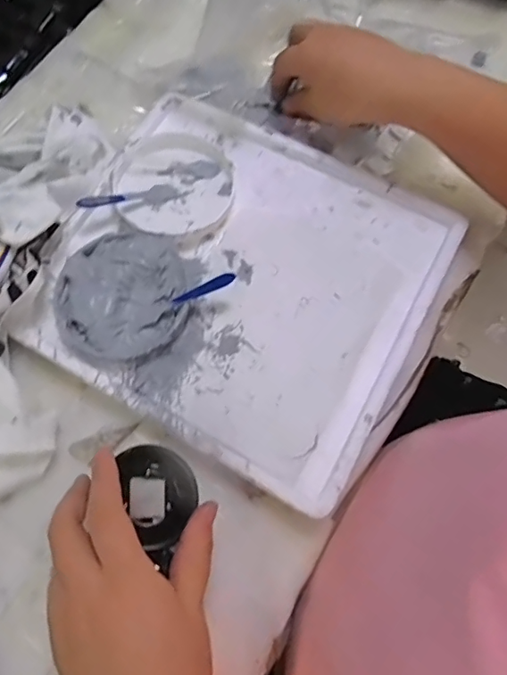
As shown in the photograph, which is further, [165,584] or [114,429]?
[114,429]

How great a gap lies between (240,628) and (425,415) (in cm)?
27.4

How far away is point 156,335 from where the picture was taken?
0.374 meters

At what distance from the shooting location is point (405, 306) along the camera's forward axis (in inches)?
15.20

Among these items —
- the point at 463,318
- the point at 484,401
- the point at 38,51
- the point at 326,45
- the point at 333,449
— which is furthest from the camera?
the point at 463,318

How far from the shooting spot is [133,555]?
26.5cm

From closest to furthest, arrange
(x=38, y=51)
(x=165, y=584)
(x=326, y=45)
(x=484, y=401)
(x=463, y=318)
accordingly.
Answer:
1. (x=165, y=584)
2. (x=326, y=45)
3. (x=484, y=401)
4. (x=38, y=51)
5. (x=463, y=318)

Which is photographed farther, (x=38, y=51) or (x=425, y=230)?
(x=38, y=51)

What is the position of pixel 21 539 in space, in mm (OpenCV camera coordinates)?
(-154, 133, 334)

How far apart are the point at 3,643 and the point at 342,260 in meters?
0.344

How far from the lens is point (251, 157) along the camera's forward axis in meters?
0.433

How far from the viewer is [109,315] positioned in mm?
368

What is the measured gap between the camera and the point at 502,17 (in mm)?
481

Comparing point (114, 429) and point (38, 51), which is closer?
point (114, 429)

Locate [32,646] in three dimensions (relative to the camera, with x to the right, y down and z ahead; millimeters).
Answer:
(-137, 191, 317)

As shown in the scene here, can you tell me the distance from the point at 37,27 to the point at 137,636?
1001mm

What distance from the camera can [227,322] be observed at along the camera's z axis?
1.251 feet

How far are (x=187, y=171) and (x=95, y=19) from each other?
0.241 m

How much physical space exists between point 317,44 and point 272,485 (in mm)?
322

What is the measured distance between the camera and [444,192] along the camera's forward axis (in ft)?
1.480

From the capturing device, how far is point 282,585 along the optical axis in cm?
34.4

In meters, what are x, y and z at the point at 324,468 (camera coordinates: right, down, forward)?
(0.044, 0.083, 0.345)

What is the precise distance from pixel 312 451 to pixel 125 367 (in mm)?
140
